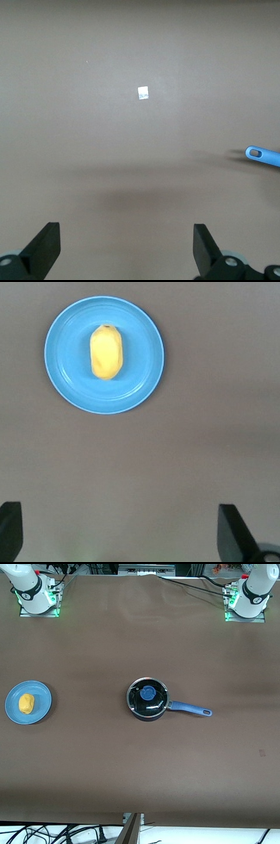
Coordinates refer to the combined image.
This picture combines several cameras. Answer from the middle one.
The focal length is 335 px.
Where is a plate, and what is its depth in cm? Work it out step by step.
Location: (61, 375)
Edge pixels: (44, 355), (164, 355)
Apparent size = 164 − 44 = 120 px
Physical size ≈ 19.9 cm
Distance from the camera = focal length × physical size / apparent size = 335 × 19.9 / 120 = 55.6 cm
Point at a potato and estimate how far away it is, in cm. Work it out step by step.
Location: (106, 351)
Edge pixels: (106, 325), (106, 379)
Apparent size = 379 − 325 = 54 px
Physical size ≈ 8.5 cm
Distance from the camera = focal length × physical size / apparent size = 335 × 8.5 / 54 = 52.7 cm
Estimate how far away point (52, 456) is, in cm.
62.6
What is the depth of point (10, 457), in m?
0.63
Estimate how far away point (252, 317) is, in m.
0.56
